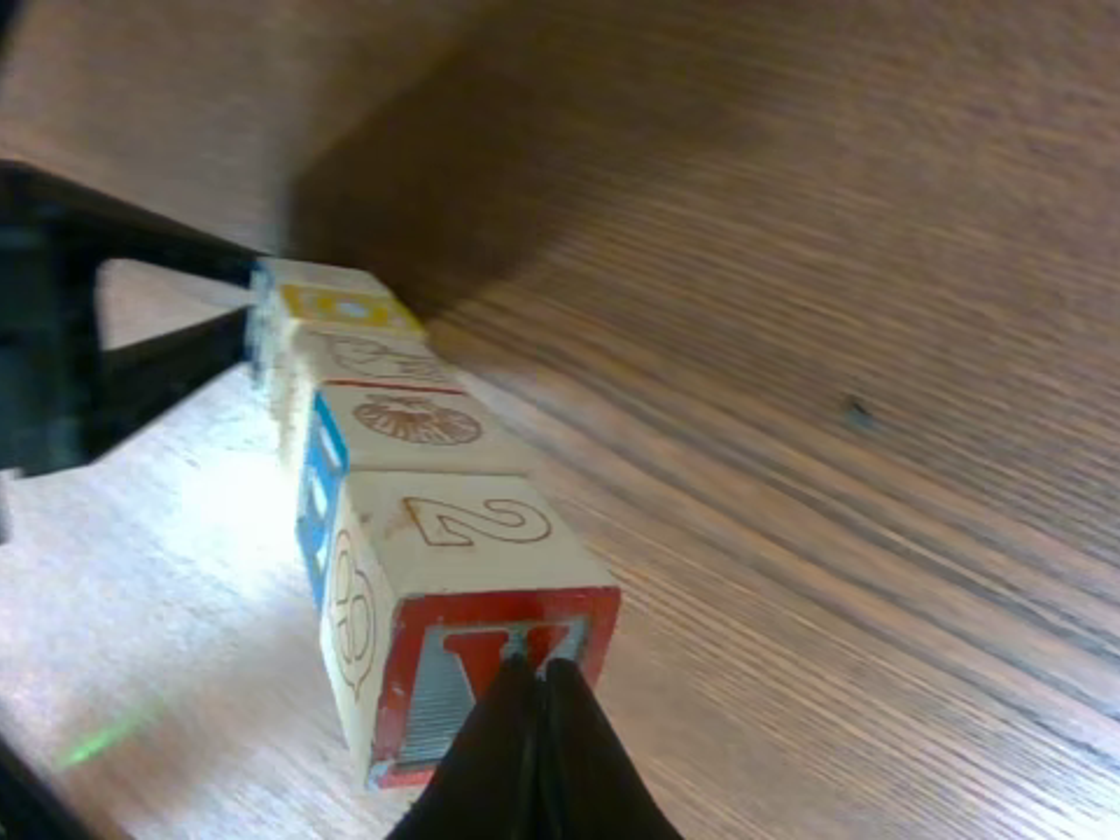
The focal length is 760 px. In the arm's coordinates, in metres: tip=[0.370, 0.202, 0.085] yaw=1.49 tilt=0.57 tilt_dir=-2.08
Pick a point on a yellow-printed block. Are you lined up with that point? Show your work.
Yellow-printed block: pixel (332, 306)
Spot straight below the gripper: (738, 498)
Gap right in the image ≈ -0.084 m
Gap up in the image ≈ 0.043 m
Image right, in the arm's axes = (cos(yaw), sin(yaw)) = (cos(1.49), sin(1.49)) = (0.081, 0.997)
Image up, in the arm's axes = (-sin(yaw), cos(yaw)) = (-0.997, 0.081)
Move = gap right × image right + gap up × image up = -0.084 × (0.081, 0.997) + 0.043 × (-0.997, 0.081) = (-0.050, -0.080) m
Goal = tip + move = (0.370, 0.202) + (-0.050, -0.080) = (0.320, 0.122) m
Distance to move = √((-0.050)² + (-0.080)²) = 0.094 m
Lined up (within 0.02 m)? 0.094 ≥ 0.02, so no
